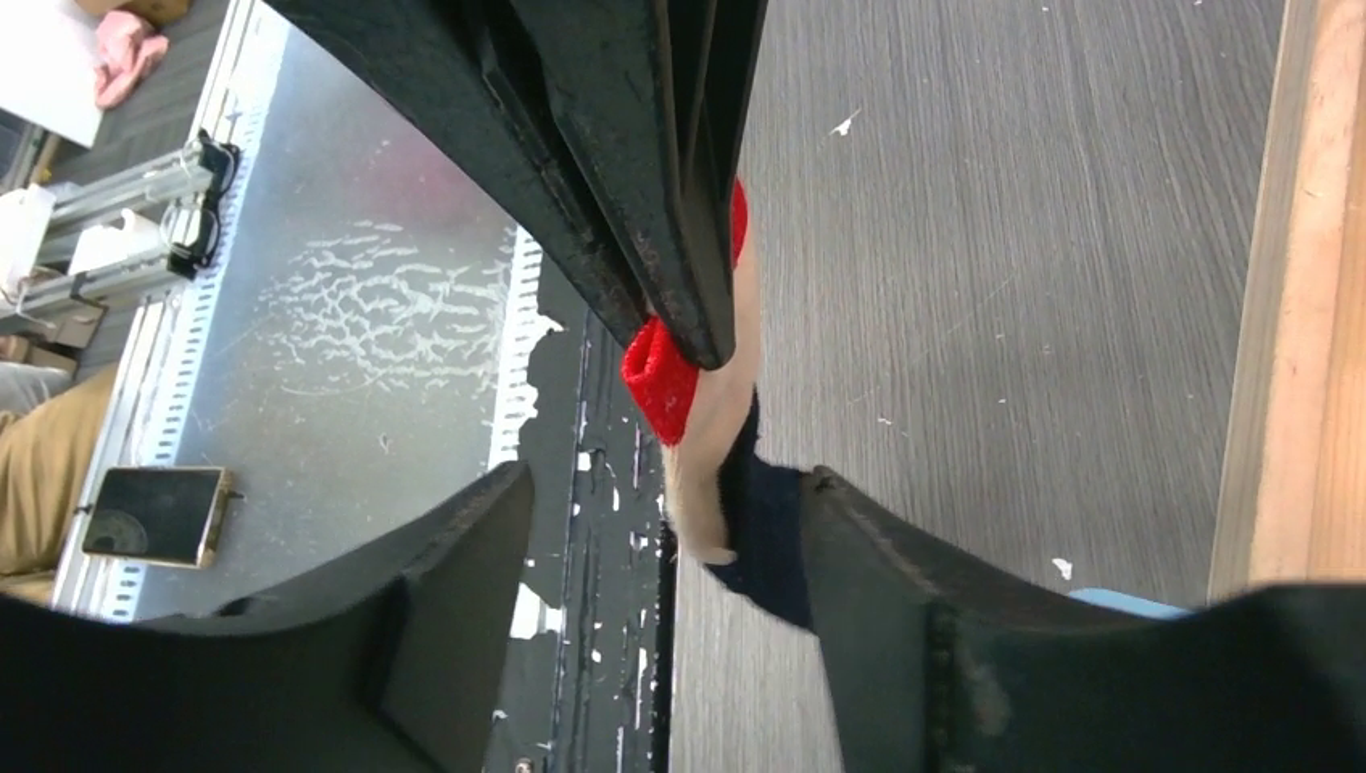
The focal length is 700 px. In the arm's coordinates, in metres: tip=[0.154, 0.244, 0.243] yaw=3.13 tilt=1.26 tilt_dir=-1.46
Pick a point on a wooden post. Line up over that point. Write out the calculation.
Wooden post: at (1292, 491)
Going straight down, the gripper lands at: (833, 584)
Gap right in the picture ≈ 0.177 m
Gap up in the picture ≈ 0.020 m
Picture right, in the arm's axes = (cos(yaw), sin(yaw)) = (cos(3.13), sin(3.13)) = (-1.000, 0.012)
Picture up, in the arm's axes = (-sin(yaw), cos(yaw)) = (-0.012, -1.000)
Move = gap right * picture right + gap up * picture up = 0.177 * (-1.000, 0.012) + 0.020 * (-0.012, -1.000) = (-0.177, -0.018) m
New position = tip + move = (0.154, 0.244) + (-0.177, -0.018) = (-0.023, 0.226) m
Length of the move = sqrt((-0.177)^2 + (-0.018)^2) = 0.178 m
Lined up to begin with (within 0.02 m)? 0.178 >= 0.02, so no
